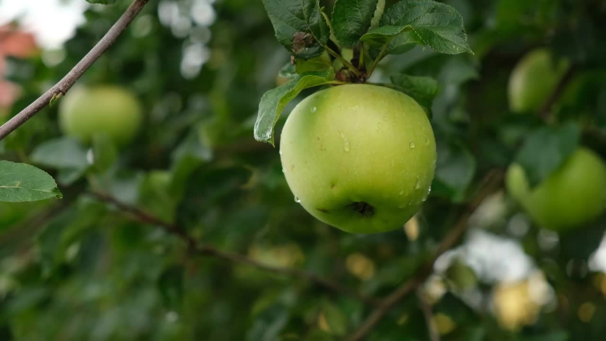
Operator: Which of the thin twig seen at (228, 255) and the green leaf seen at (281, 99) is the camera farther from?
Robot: The thin twig, I'd say.
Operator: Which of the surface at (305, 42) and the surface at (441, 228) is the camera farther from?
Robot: The surface at (441, 228), I'd say.
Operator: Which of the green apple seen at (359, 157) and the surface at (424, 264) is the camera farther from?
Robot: The surface at (424, 264), I'd say.
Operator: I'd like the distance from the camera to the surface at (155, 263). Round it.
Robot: Estimated at 76 centimeters.
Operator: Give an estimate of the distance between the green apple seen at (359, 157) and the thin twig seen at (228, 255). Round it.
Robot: Approximately 28 centimeters.
